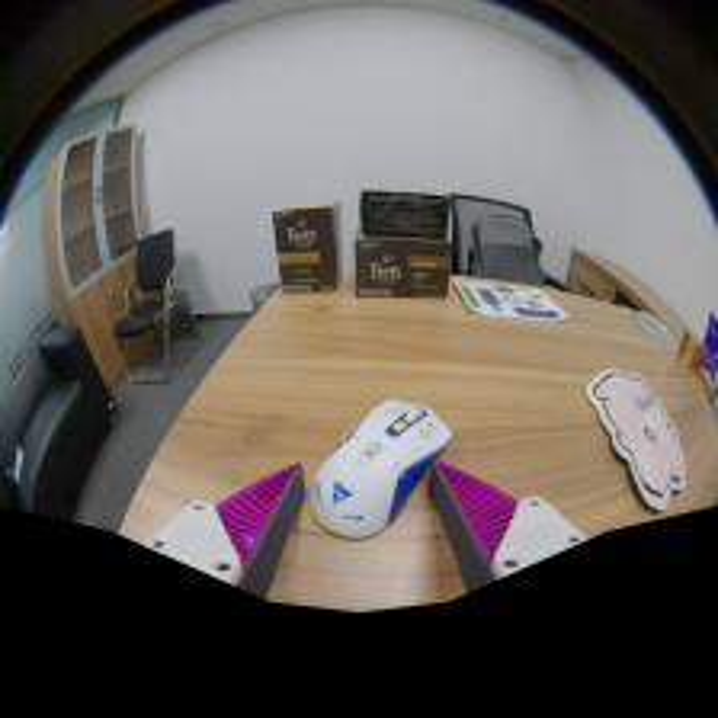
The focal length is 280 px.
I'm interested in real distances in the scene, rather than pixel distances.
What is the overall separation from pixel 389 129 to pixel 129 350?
7.844ft

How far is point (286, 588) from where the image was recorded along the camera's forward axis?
13.8cm

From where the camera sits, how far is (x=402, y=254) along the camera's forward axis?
0.433 metres

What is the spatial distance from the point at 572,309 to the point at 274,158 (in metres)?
1.728

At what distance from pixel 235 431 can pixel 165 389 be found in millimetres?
1731

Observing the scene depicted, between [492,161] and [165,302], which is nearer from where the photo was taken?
[492,161]

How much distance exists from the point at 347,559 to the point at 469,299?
1.480 ft

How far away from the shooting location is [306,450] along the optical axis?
24.0 centimetres

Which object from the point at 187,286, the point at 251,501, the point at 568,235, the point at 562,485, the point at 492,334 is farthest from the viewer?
the point at 187,286

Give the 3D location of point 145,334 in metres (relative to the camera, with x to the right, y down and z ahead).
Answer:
(-1.784, -0.194, 1.828)

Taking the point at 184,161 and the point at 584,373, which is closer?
the point at 584,373

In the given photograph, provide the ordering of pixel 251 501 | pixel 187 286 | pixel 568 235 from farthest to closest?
pixel 187 286 > pixel 568 235 > pixel 251 501

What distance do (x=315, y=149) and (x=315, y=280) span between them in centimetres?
136.2

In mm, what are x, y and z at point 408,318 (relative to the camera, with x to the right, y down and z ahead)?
(76, -60, 425)

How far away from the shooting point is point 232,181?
143.7 centimetres

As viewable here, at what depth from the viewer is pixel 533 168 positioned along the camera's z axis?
3.667ft

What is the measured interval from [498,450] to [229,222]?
6.595 feet

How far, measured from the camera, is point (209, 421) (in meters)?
0.264

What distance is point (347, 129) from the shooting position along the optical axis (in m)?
1.197

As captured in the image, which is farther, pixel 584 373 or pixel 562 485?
pixel 584 373

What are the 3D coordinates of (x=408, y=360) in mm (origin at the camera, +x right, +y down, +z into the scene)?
(60, 3, 342)

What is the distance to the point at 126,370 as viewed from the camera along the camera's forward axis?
62.86 inches

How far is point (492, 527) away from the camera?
0.276 feet
